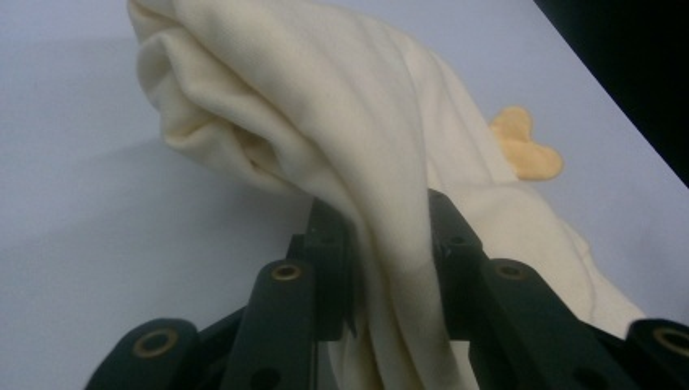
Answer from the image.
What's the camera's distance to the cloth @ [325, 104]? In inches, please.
3.0 in
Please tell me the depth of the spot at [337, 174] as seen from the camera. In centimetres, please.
8.4 cm
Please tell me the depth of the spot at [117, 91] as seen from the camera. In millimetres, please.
136 mm
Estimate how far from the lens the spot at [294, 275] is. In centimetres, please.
6.9 cm
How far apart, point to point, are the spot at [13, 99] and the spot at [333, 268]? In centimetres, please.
12.6 cm
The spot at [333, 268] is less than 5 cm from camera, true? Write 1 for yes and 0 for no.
0
